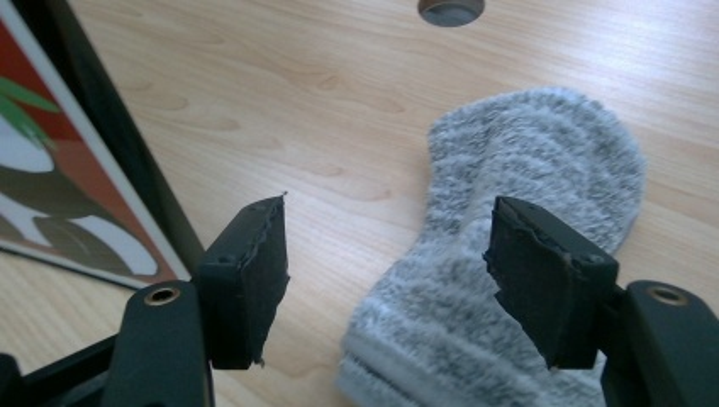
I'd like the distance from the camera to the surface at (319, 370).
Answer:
17.5 cm
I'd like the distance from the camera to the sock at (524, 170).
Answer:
13.8 cm
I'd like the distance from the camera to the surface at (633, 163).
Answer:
15.7 cm
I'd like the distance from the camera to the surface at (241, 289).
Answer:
6.8 cm
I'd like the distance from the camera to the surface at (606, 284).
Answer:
6.6 cm
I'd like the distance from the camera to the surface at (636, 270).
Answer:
17.4 cm
